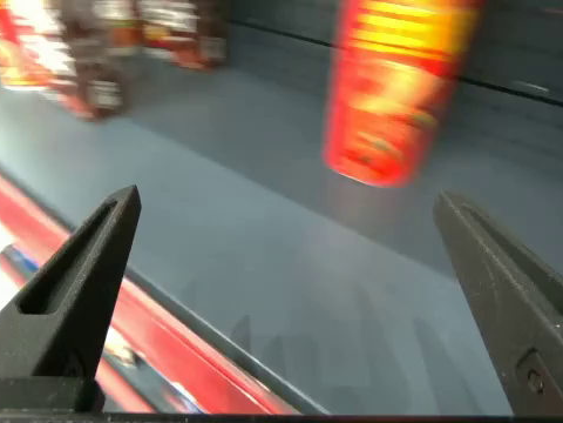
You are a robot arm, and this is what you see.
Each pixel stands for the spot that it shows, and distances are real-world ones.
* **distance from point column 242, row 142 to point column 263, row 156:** 33 millimeters
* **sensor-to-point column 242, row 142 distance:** 409 millimeters
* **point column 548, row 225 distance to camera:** 328 millimeters
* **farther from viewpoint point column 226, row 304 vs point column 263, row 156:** Point column 263, row 156
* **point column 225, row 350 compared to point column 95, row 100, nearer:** Point column 225, row 350
